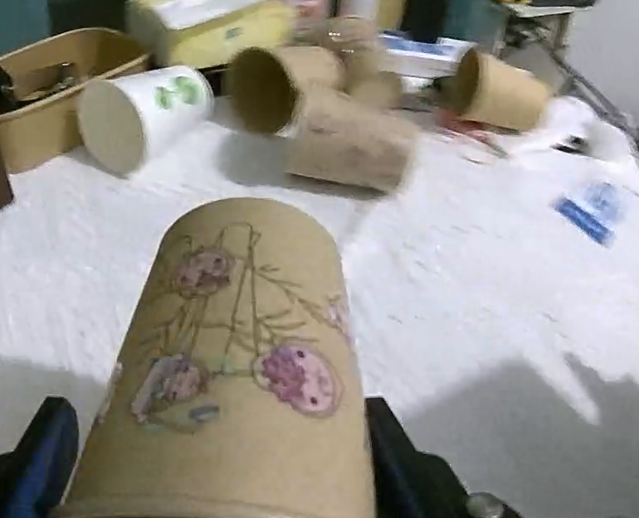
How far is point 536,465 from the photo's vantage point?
23.8 cm

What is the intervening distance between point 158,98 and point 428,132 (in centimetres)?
24.2

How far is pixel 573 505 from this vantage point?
0.224m

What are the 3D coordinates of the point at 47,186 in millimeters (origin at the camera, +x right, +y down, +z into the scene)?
(-195, -55, 330)

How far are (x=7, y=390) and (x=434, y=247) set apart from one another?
0.275 m

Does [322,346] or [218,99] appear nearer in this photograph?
[322,346]

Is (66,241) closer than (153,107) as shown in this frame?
Yes

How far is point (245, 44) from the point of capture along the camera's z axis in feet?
1.331

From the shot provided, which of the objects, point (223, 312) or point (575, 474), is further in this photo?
point (575, 474)

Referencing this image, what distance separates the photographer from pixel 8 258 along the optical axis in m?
0.276

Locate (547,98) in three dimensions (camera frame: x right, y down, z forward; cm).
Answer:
(22.0, -14.8, 43.0)

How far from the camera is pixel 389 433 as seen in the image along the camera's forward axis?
3.89 inches

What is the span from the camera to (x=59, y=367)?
0.761 feet

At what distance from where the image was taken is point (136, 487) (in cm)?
7.0

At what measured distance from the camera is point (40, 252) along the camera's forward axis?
11.20 inches

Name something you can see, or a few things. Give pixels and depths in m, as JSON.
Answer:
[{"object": "tissue box", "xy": [210, 20], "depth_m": 0.372}, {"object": "brown tray", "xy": [60, 99], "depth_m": 0.322}, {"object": "white tablecloth", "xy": [467, 306], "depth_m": 0.308}]

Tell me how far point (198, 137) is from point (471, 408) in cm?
28.6

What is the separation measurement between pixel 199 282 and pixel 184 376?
0.095 ft
